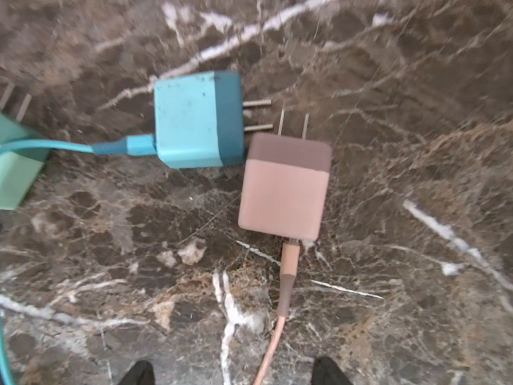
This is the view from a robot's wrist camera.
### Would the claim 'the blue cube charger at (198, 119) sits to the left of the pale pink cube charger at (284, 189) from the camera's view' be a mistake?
No

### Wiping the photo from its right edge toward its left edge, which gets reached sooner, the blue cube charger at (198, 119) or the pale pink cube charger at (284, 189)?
The pale pink cube charger

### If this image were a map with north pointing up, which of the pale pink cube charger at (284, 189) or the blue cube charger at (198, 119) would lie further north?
The blue cube charger

